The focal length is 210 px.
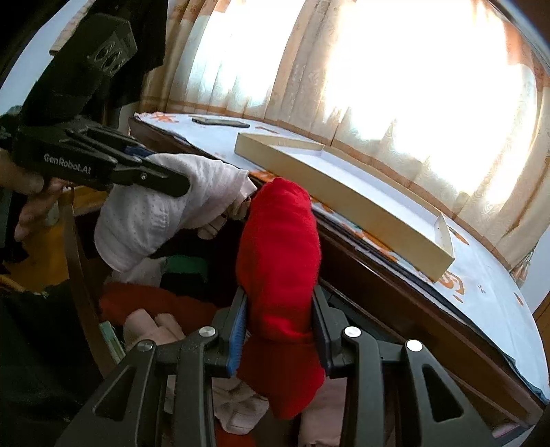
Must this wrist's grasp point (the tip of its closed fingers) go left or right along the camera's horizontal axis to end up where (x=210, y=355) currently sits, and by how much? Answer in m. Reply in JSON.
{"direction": "left", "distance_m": 0.025}

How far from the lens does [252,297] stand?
0.099m

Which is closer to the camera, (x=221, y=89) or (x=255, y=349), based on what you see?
(x=255, y=349)

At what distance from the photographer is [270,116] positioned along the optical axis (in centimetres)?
70.7

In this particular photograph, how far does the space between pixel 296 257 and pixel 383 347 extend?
0.059 meters

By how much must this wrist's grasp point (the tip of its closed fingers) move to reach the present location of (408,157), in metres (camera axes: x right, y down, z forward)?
(0.361, -0.255, 0.341)

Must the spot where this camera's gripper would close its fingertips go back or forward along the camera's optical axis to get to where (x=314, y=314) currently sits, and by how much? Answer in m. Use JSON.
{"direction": "back", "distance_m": 0.037}

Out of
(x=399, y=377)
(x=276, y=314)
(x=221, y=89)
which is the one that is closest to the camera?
(x=399, y=377)

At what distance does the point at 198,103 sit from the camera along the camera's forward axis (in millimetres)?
843

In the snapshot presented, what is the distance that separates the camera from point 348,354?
65 millimetres

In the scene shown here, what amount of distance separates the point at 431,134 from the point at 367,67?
27.5cm

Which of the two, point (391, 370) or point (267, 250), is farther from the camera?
point (267, 250)

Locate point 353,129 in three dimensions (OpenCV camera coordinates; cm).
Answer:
(22.6, -32.1, 54.2)

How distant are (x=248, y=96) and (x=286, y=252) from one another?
84.1cm

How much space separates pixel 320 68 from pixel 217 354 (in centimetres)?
76.9

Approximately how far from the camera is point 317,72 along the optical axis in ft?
1.751

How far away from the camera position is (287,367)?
0.279 feet

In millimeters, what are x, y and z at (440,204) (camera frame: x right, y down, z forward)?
(461, -91, 460)

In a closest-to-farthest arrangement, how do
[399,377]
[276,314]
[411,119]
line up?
[399,377] < [276,314] < [411,119]

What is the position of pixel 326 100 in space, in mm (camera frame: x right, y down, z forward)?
(158, -434, 562)

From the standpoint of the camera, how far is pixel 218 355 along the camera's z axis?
0.215ft

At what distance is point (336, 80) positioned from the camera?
518 mm

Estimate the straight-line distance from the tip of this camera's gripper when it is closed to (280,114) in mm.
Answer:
727

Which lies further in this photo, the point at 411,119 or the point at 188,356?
the point at 411,119

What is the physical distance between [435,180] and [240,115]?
743 mm

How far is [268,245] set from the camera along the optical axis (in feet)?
0.346

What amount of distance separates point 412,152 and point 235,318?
1.978ft
